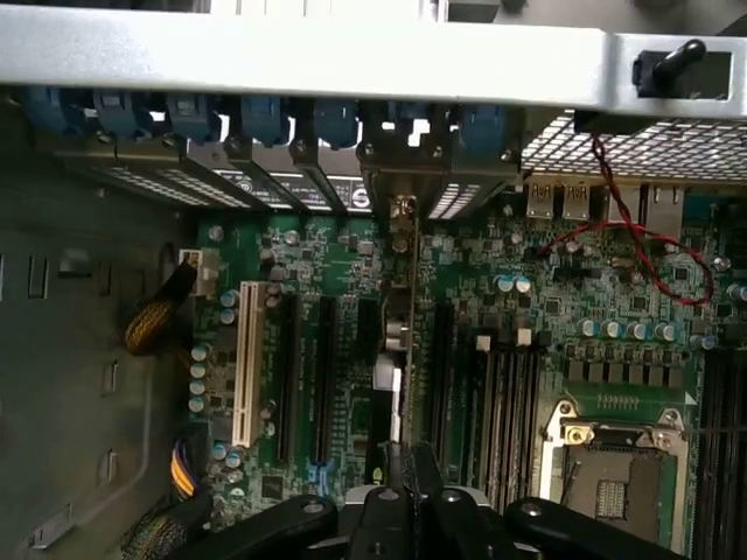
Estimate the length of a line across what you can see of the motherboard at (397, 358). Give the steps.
True size ~ 28.2 cm
Edges: (193, 348), (728, 375)
Size in the image = sqrt((728 - 193)**2 + (375 - 348)**2) = 536 px
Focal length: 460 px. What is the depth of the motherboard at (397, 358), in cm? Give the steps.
Depth = focal length * true size / size in the image = 460 * 28.2 / 536 = 24.2 cm
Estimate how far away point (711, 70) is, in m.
0.095
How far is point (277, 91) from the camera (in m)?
0.098
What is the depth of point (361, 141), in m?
0.138
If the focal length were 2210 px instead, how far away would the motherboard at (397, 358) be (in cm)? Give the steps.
Depth = focal length * true size / size in the image = 2210 * 28.2 / 536 = 116.3 cm
